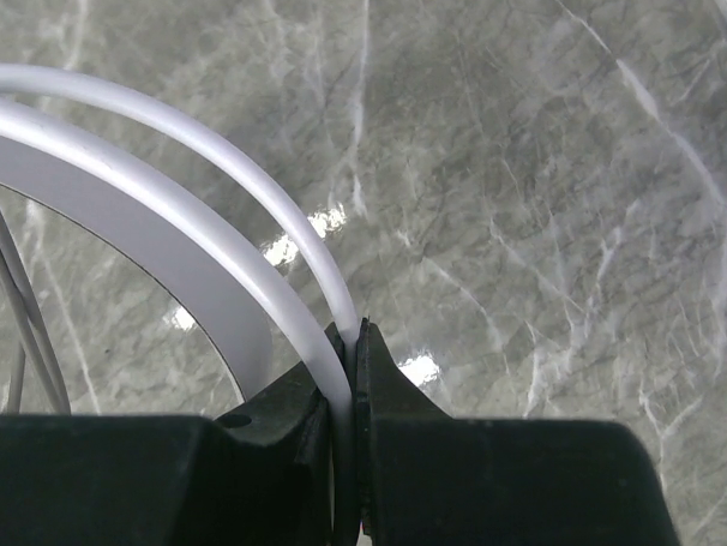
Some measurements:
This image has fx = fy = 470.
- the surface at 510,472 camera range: 31 mm.
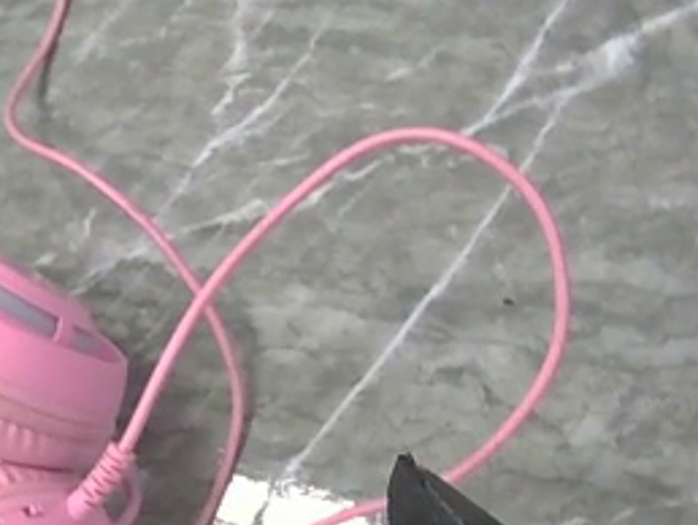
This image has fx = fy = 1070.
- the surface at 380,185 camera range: 399 mm.
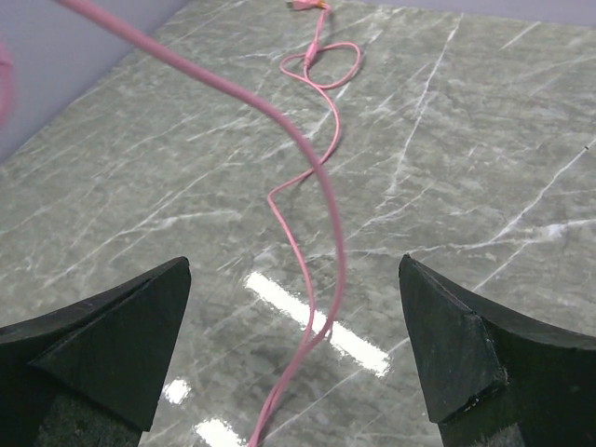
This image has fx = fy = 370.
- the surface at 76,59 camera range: 636 mm.
